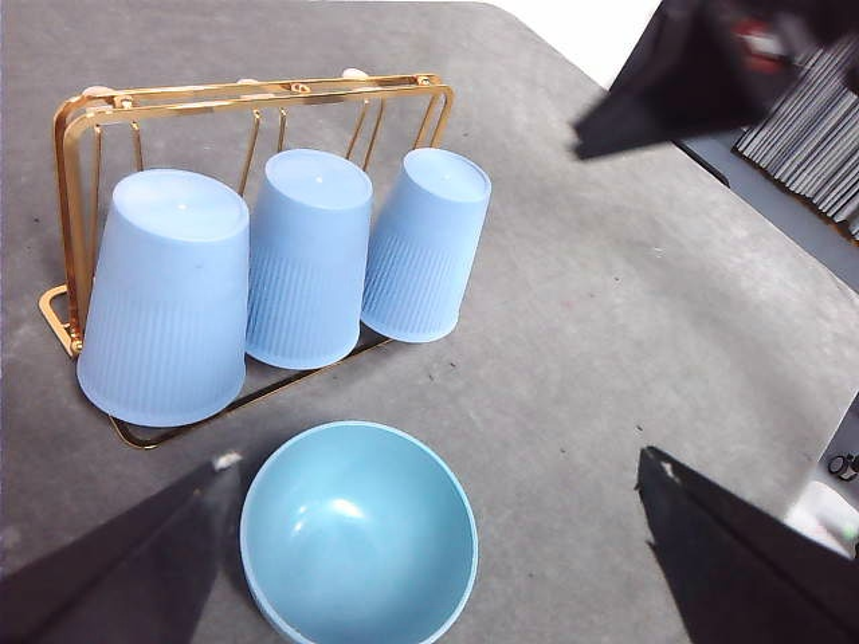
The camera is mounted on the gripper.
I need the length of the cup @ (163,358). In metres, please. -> Roughly 0.129 metres at its longest.
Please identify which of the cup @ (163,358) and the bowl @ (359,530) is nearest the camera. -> The cup is nearer the lens.
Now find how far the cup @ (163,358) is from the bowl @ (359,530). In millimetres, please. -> Just about 145 millimetres.
